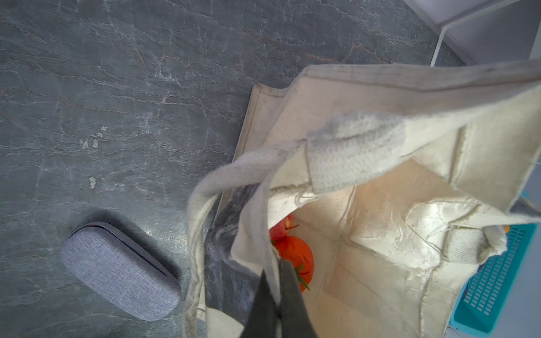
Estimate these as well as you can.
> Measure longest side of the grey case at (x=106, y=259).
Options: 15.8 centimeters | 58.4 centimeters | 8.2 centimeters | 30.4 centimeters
15.8 centimeters
